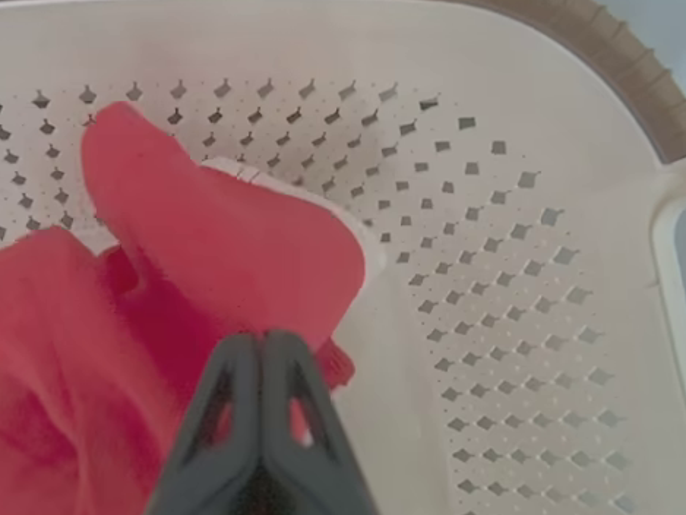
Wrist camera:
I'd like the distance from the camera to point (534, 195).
Looks like 20.6 cm.
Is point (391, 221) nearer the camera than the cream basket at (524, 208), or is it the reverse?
It's the cream basket at (524, 208).
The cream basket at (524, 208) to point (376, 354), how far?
Somewhere around 9.2 cm.
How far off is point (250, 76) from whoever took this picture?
21.0 cm or so.
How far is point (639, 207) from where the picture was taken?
Close to 18.3 cm.
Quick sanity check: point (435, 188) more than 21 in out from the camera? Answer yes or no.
No.
